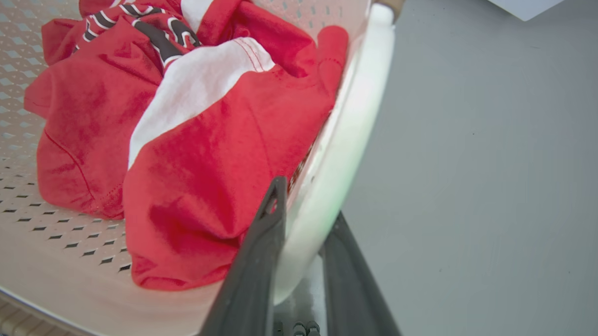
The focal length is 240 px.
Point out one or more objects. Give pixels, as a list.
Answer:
- red jersey [203, 157]

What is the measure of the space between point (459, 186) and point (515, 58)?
28.5cm

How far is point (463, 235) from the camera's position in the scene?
384 millimetres

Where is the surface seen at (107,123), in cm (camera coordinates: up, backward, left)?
(3.1, -16.2, 13.3)

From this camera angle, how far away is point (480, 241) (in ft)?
1.261

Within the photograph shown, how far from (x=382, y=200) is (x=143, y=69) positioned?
34.3cm

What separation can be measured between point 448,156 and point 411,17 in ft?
0.844

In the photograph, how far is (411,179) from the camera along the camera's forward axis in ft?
1.257

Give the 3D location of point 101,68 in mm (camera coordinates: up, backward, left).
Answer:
(69, -161, 137)

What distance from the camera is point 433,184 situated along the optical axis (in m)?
0.384

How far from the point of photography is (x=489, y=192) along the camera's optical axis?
385 mm

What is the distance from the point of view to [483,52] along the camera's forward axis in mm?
442

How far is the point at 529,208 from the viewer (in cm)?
38.5

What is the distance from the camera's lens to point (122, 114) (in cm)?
16.2

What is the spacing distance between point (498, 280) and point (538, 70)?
39.5 cm
